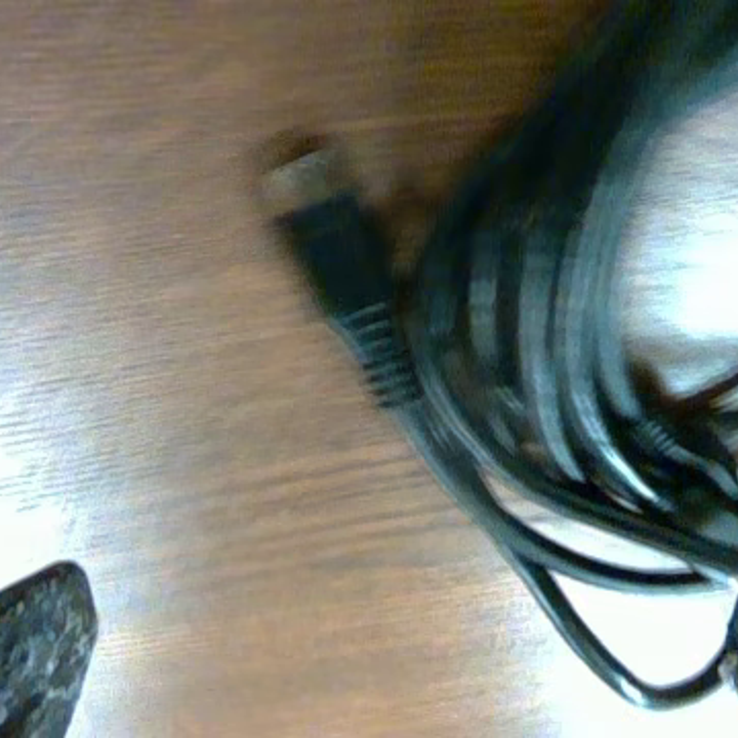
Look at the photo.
- Euclidean distance to the coil located at (734, 351) from fingertips (inches): 3.6
- approach-axis distance from the fingertips to the single plug located at (324, 216) (inches): 1.7
- Up or down in image to aim the gripper at the single plug located at (324, 216): up
